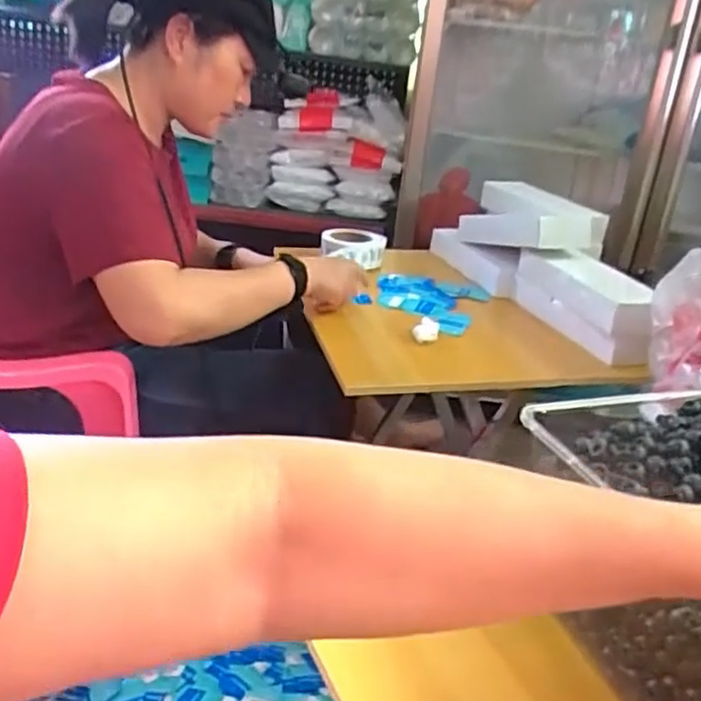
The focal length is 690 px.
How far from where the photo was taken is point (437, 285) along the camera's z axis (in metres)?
1.20

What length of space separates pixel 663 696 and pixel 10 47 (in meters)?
2.08

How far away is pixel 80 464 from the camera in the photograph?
0.757ft

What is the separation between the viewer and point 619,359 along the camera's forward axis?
95.9 cm

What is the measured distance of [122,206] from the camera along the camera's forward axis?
90.4 cm

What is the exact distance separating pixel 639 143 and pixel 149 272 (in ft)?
3.86

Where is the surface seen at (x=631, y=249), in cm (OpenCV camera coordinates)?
(63.2, -22.7, 152.4)

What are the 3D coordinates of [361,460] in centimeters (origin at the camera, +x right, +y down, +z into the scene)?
(0.5, 4.4, 27.6)

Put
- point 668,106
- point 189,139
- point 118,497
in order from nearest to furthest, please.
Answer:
point 118,497, point 668,106, point 189,139

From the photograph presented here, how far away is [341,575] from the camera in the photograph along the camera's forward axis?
0.27 m

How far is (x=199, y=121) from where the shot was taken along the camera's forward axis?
3.326 ft

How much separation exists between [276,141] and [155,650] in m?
1.62

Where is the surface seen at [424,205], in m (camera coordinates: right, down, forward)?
(0.193, -0.379, 1.779)

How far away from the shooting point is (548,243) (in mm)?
1052

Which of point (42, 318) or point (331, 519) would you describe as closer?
point (331, 519)

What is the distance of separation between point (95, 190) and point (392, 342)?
0.45m

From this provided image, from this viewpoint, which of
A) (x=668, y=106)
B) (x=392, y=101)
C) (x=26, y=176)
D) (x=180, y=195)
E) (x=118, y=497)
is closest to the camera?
(x=118, y=497)

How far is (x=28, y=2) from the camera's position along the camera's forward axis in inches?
68.78

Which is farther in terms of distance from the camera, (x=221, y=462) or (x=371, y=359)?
(x=371, y=359)

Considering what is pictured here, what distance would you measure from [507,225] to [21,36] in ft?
4.91

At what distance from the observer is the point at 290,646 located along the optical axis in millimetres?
932

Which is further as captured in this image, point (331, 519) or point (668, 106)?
point (668, 106)

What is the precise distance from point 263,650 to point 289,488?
2.461 feet
